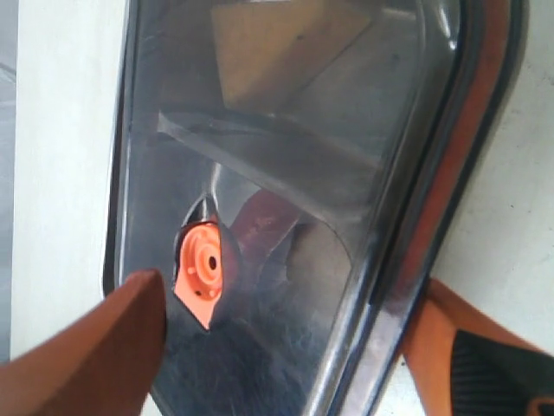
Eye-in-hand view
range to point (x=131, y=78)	20.7 centimeters
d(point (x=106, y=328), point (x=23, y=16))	45.1 centimeters
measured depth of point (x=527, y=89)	15.2 centimeters
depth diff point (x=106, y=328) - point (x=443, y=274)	-9.5 centimeters
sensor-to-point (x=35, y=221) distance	47.5 centimeters
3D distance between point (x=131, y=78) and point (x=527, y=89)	16.9 centimeters
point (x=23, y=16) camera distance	42.7 centimeters
